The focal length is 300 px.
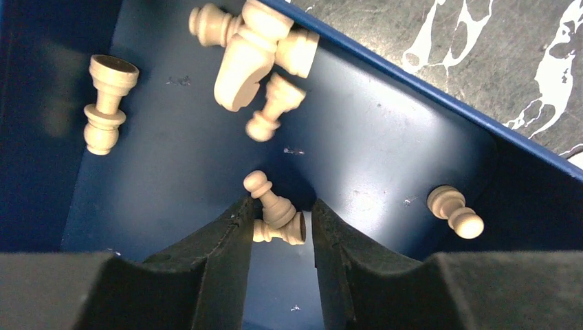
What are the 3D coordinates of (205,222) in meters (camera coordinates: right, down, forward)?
(-0.043, 0.029, 0.157)

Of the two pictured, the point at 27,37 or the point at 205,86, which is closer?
the point at 27,37

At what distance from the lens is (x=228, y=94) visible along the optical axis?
0.103 meters

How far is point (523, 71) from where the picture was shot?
5.00 inches

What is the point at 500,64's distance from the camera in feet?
0.414

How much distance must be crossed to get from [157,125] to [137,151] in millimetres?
17

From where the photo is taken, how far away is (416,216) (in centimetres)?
15.2

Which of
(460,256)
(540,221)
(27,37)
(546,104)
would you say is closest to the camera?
(460,256)

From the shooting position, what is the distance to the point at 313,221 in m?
0.120

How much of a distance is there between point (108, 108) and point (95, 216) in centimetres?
6.7

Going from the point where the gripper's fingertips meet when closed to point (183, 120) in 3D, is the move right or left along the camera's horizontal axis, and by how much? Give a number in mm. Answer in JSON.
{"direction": "left", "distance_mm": 44}

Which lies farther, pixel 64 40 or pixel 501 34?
pixel 501 34

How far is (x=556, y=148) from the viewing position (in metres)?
0.139

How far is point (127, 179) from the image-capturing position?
148mm

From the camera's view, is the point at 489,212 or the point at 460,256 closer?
the point at 460,256

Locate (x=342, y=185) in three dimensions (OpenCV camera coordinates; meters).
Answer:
(0.027, 0.009, 0.147)

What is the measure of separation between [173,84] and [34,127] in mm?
52

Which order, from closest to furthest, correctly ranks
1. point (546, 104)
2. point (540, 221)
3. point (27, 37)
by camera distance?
point (27, 37), point (540, 221), point (546, 104)

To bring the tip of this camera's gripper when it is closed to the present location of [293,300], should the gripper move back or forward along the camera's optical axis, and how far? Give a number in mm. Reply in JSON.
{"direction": "forward", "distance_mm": 27}

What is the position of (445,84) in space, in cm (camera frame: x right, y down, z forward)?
(7.0, -3.6, 13.0)

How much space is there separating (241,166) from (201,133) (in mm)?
24

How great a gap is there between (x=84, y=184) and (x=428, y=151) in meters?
0.170

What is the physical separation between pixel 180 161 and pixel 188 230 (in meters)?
0.040

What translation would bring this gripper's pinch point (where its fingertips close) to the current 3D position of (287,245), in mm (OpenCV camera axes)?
(3, 24, 12)

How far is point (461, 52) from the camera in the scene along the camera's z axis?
125 mm

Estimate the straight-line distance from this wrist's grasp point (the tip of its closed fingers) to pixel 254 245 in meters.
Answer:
0.031

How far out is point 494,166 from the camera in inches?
5.51
